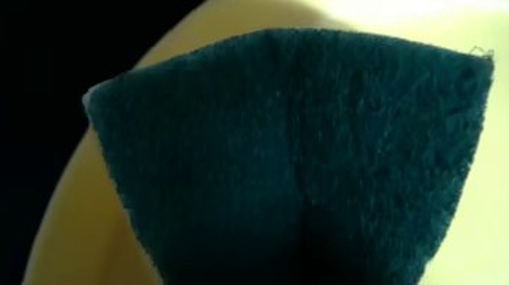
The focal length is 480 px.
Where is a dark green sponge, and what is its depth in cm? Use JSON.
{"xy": [290, 140], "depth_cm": 7.1}
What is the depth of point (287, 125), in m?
0.071
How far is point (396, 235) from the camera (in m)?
0.068
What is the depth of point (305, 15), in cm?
10.5
